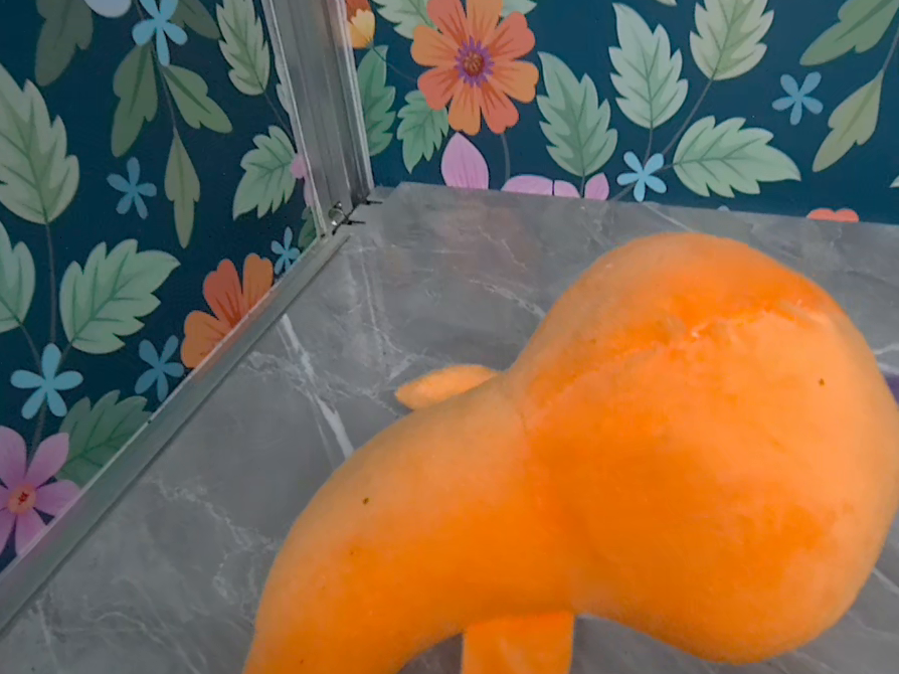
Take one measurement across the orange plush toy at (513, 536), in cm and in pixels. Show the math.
Actual size ~ 18.5 cm
Edges: (246, 659), (878, 370)
Size in pixels = sqrt((878 - 246)**2 + (659 - 370)**2) = 695 px
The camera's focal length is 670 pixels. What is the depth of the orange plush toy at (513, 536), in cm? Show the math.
Distance = focal length * actual size / size in pixels = 670 * 18.5 / 695 = 17.8 cm
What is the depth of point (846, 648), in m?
0.21
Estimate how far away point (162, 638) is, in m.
0.22
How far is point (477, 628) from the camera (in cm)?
18.8
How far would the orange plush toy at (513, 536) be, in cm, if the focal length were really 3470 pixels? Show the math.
Distance = focal length * actual size / size in pixels = 3470 * 18.5 / 695 = 92.4 cm
